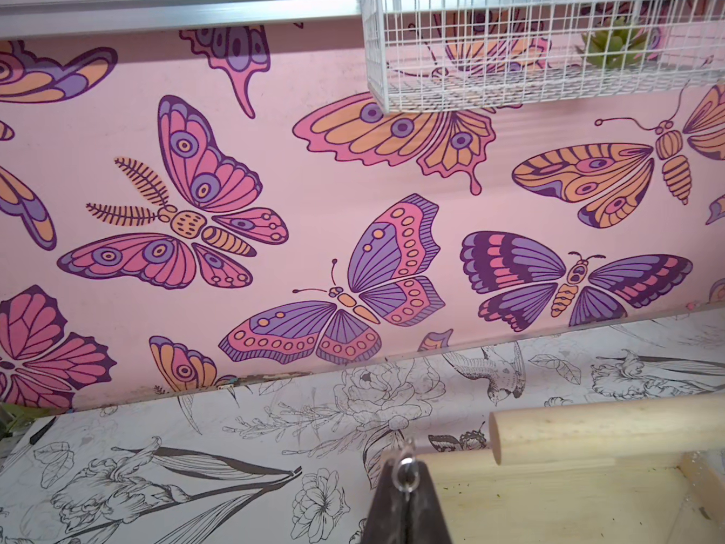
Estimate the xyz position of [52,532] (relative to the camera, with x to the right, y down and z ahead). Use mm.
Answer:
(-287, 230, 379)

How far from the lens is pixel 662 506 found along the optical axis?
0.979 feet

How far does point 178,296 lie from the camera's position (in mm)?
479

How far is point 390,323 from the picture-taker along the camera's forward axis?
51.5 cm

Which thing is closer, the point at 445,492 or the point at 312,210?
the point at 445,492

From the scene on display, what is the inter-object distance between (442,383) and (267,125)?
1.143ft

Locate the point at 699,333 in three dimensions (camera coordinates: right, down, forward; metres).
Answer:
(0.483, 0.083, 0.461)

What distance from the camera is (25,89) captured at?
37.8 centimetres

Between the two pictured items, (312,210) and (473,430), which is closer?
(473,430)

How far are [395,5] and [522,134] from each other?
0.641 ft

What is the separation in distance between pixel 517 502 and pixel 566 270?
0.997 feet

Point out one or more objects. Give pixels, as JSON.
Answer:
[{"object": "necklace", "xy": [406, 472]}]

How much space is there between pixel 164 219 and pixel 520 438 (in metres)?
0.432

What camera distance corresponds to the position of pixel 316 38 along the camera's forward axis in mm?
365

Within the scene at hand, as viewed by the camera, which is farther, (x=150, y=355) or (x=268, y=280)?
(x=150, y=355)

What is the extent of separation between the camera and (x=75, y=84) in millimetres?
377

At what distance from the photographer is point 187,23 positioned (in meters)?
0.330

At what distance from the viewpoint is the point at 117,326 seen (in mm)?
491
